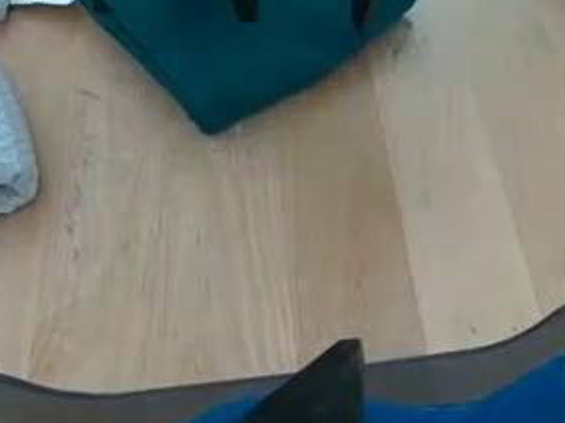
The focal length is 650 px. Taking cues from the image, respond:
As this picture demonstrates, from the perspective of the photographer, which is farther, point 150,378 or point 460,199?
point 460,199

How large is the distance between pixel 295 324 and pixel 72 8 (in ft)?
0.697

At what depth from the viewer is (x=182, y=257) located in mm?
264

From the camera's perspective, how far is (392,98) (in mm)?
305

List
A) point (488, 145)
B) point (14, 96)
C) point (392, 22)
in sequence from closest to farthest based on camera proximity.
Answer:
1. point (488, 145)
2. point (14, 96)
3. point (392, 22)

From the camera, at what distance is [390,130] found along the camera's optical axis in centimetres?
29.4

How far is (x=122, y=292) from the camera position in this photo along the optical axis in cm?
25.7

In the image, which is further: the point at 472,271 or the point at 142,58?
the point at 142,58

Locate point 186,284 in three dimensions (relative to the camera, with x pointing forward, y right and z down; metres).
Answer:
(0.257, -0.035, 0.029)

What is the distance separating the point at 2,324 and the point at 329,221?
126mm

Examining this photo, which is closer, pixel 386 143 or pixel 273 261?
pixel 273 261

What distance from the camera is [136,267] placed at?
264 millimetres

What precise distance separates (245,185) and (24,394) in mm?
114

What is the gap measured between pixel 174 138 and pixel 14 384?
0.399 feet

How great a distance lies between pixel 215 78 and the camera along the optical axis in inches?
11.54

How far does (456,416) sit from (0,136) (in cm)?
21.4

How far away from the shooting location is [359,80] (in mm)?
313

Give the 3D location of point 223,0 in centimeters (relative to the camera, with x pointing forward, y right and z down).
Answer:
(31.8, -2.5, -9.8)

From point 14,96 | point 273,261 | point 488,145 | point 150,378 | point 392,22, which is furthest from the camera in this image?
point 392,22

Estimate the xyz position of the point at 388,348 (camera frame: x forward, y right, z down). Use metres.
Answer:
(0.232, 0.039, 0.051)

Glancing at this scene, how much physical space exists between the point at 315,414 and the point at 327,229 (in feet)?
0.632

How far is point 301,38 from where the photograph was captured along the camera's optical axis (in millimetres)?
305

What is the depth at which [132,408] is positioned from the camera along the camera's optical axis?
221 mm
